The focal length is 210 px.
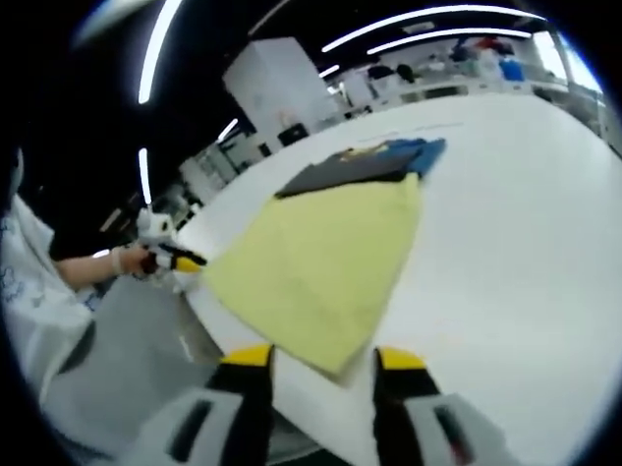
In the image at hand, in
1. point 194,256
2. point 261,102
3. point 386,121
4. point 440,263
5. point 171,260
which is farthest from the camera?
point 261,102

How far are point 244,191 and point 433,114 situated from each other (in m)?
0.827

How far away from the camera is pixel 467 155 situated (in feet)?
0.763

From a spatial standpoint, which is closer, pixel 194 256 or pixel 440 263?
pixel 440 263

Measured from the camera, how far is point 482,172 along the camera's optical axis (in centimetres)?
18.6

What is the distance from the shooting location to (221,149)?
566.5 cm

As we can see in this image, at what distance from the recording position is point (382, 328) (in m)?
0.124

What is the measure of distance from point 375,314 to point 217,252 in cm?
39.9

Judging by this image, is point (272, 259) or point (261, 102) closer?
point (272, 259)

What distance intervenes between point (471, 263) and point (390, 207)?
12.0 cm

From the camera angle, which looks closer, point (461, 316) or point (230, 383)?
point (230, 383)

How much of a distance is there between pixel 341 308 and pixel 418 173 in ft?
0.654

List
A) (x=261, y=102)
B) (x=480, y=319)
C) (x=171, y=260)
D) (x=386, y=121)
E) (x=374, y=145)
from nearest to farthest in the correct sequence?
(x=480, y=319)
(x=171, y=260)
(x=374, y=145)
(x=386, y=121)
(x=261, y=102)

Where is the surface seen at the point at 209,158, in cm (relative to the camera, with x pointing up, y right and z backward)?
(234.0, -311.8, -552.3)

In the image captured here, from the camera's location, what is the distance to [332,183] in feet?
1.171

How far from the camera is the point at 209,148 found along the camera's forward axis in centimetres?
545.4

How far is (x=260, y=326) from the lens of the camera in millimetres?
184

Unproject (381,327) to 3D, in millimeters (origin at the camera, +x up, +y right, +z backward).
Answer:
(-65, 49, -125)

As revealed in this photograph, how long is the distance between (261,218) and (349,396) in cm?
38.1

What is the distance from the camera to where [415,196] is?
21.4 cm

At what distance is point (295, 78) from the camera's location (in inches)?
97.93

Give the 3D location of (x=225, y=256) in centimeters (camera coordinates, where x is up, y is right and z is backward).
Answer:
(-4.4, -17.1, -38.6)

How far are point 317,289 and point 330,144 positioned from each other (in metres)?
0.700
